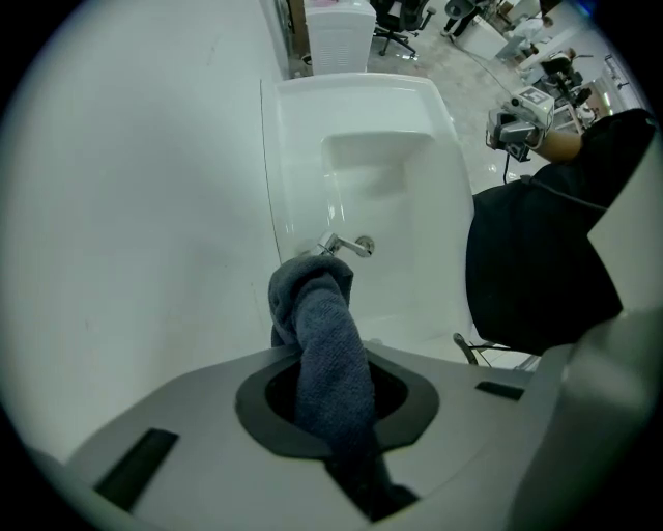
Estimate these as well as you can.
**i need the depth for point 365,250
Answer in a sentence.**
Along the camera's viewing axis, point 365,250 is 469 millimeters out.

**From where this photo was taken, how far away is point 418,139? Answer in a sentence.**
The scene depth at point 418,139 is 347 millimeters.

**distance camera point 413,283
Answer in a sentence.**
Measured from the camera, point 413,283 is 510 millimeters away.

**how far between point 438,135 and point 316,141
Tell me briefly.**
Straight-line distance, point 438,135 to point 316,141: 348 millimeters.

